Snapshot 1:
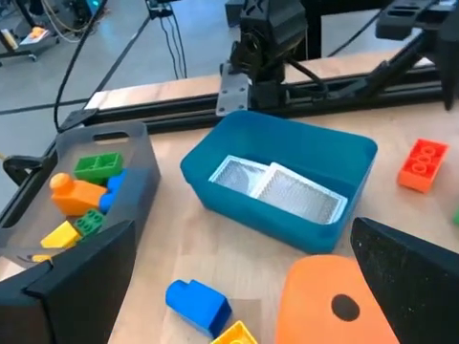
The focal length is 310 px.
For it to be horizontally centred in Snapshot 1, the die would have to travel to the left.
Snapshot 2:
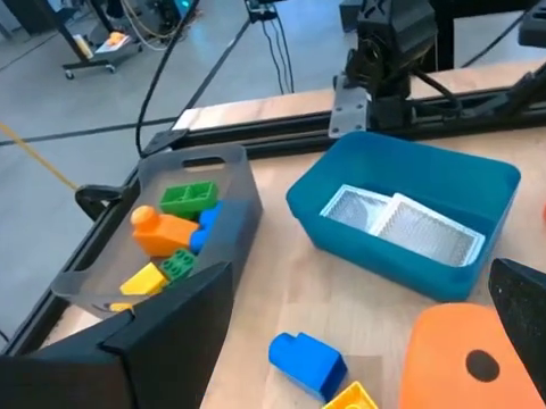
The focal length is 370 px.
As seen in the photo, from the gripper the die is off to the right.
